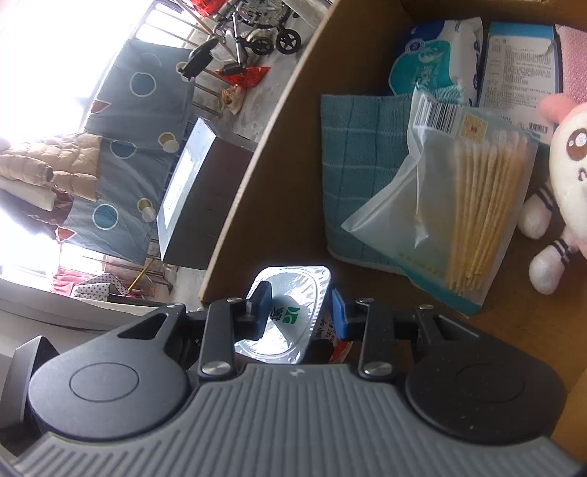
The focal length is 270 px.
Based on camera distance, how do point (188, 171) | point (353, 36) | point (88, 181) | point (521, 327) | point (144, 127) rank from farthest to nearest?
point (144, 127) > point (88, 181) > point (188, 171) > point (353, 36) > point (521, 327)

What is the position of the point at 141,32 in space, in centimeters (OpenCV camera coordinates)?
(-134.6, -165.8, 165.6)

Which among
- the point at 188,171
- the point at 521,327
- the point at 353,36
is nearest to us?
the point at 521,327

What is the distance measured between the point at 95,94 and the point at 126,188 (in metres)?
0.860

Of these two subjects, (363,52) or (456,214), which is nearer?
(456,214)

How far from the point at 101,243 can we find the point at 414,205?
7.869 feet

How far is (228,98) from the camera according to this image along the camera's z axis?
2.001m

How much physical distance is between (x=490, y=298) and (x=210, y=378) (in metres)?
0.211

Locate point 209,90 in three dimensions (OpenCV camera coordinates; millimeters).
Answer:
(-752, -1146, 2082)

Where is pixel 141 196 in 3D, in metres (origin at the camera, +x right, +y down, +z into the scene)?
(-1.269, -0.220, 1.978)

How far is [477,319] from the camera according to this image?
175 millimetres

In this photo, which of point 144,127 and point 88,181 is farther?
point 144,127

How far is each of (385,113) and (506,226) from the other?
0.139m

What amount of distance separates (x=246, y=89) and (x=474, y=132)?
2096 mm

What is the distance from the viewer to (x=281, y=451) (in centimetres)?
3.4

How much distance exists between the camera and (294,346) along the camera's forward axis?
0.358ft

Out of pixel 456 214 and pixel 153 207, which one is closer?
pixel 456 214

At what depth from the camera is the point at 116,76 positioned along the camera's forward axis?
5.251ft

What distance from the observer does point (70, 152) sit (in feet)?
4.308

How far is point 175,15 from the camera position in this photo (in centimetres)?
174.0

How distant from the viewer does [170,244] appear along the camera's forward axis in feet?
3.538

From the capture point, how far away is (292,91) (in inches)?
8.53

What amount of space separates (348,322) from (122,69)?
2434 millimetres
